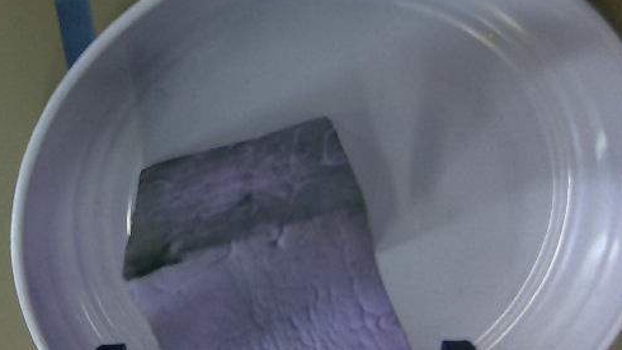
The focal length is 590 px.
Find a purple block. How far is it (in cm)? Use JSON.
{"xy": [269, 291], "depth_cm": 13.9}
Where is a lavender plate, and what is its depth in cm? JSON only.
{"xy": [460, 100], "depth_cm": 18.6}
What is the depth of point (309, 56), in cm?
17.7
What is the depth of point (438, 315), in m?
0.22
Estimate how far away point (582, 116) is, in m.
0.18
